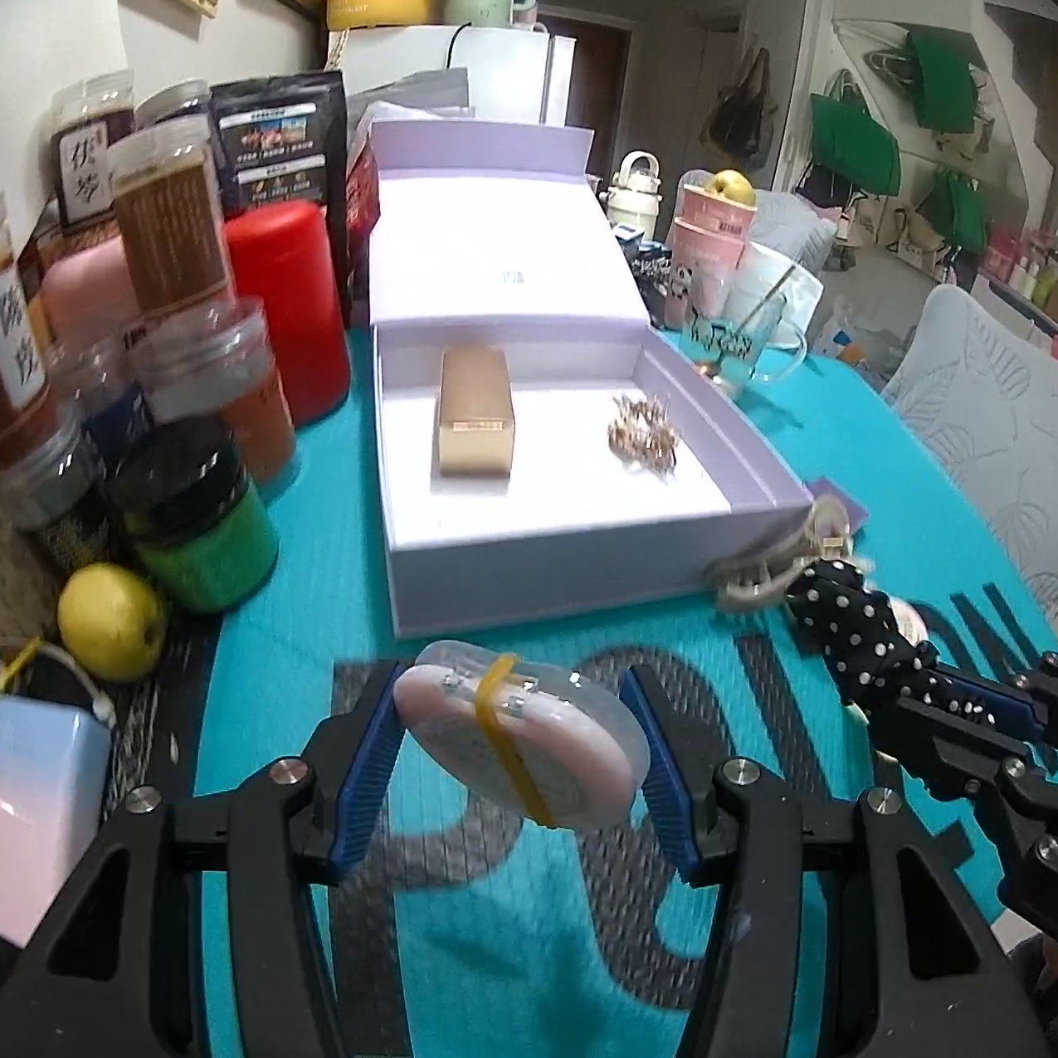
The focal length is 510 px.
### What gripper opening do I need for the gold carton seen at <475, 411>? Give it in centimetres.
4.4 cm

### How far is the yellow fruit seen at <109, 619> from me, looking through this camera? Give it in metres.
0.171 m

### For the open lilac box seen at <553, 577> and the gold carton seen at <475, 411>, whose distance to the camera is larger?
The gold carton

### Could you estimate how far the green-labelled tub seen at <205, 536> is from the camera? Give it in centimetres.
19.8 cm

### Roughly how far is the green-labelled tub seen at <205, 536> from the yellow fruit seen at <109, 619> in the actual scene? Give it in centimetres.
6.0 cm

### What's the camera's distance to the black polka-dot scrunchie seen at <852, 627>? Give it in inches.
4.4 in

